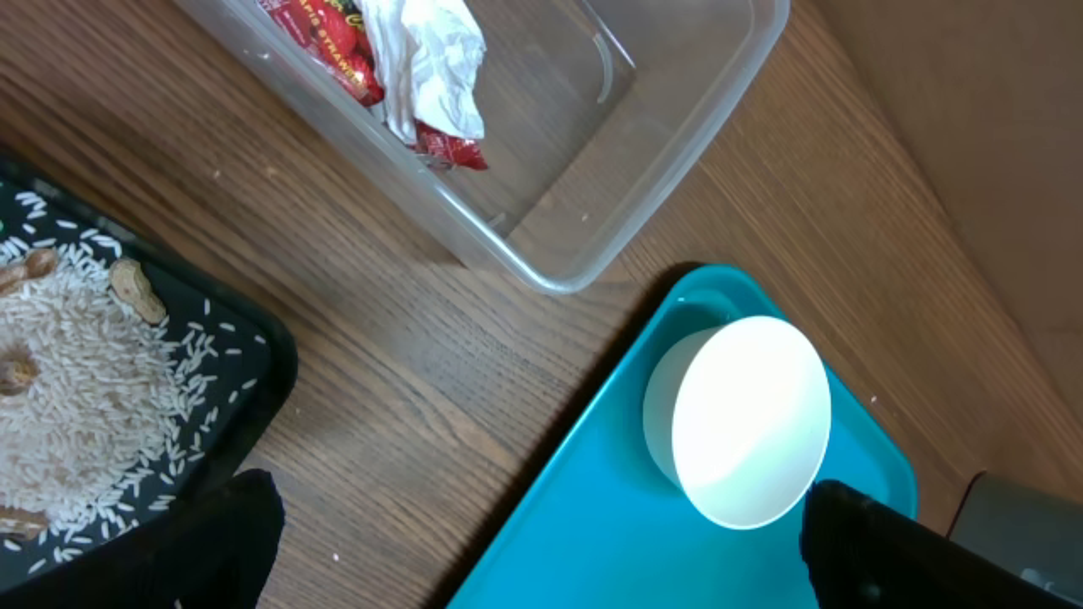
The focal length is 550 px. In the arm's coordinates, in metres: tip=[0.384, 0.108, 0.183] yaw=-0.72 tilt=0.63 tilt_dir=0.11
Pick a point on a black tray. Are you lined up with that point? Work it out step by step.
Black tray: at (264, 362)
Where the gripper would land if lowered vertically: (369, 371)
Error right in the picture ≈ -0.045 m
Error up in the picture ≈ 0.006 m
Picture right, in the arm's axes = (cos(yaw), sin(yaw)) = (cos(-0.72), sin(-0.72)) = (0.752, -0.659)
Picture up, in the arm's axes = (-sin(yaw), cos(yaw)) = (0.659, 0.752)
Move = error right × picture right + error up × picture up = -0.045 × (0.752, -0.659) + 0.006 × (0.659, 0.752) = (-0.030, 0.034) m
Target = tip + move = (0.384, 0.108) + (-0.030, 0.034) = (0.354, 0.142) m
Distance to move = √((-0.030)² + 0.034²) = 0.045 m
Lined up (within 0.02 m)? 0.045 ≥ 0.02, so no
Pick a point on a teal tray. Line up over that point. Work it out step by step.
Teal tray: at (603, 543)
Where the gripper would land if lowered vertically: (369, 371)
Error right in the picture ≈ 0.134 m
Error up in the picture ≈ -0.109 m
Picture right, in the arm's axes = (cos(yaw), sin(yaw)) = (cos(-0.72), sin(-0.72)) = (0.752, -0.659)
Picture up, in the arm's axes = (-sin(yaw), cos(yaw)) = (0.659, 0.752)
Move = error right × picture right + error up × picture up = 0.134 × (0.752, -0.659) + (-0.109) × (0.659, 0.752) = (0.029, -0.170) m
Target = tip + move = (0.384, 0.108) + (0.029, -0.170) = (0.413, -0.062) m
Distance to move = √(0.029² + (-0.170)²) = 0.172 m
Lined up to begin with (within 0.02 m)? 0.172 ≥ 0.02, so no
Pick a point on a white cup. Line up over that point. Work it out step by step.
White cup: at (738, 395)
Where the gripper would land if lowered vertically: (369, 371)
Error right in the picture ≈ 0.220 m
Error up in the picture ≈ -0.022 m
Picture right, in the arm's axes = (cos(yaw), sin(yaw)) = (cos(-0.72), sin(-0.72)) = (0.752, -0.659)
Picture up, in the arm's axes = (-sin(yaw), cos(yaw)) = (0.659, 0.752)
Move = error right × picture right + error up × picture up = 0.220 × (0.752, -0.659) + (-0.022) × (0.659, 0.752) = (0.151, -0.162) m
Target = tip + move = (0.384, 0.108) + (0.151, -0.162) = (0.535, -0.054) m
Distance to move = √(0.151² + (-0.162)²) = 0.221 m
Lined up to begin with (within 0.02 m)? 0.221 ≥ 0.02, so no
